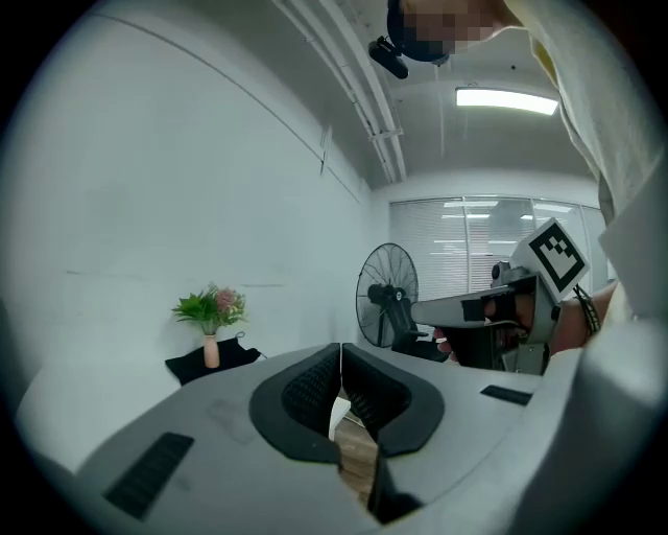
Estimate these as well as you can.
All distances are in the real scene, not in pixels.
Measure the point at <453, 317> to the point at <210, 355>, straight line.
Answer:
approx 70.5 centimeters
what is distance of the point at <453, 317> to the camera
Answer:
It's about 12.5 centimeters away.
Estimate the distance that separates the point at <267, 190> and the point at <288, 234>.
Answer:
About 28.6 centimeters, straight-line.
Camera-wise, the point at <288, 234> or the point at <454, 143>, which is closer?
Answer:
The point at <288, 234> is in front.
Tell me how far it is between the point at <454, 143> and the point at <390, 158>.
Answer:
Close to 119.3 centimeters.
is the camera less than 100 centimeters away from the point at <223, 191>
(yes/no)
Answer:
yes
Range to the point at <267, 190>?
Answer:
It's roughly 79.2 centimeters from the lens.
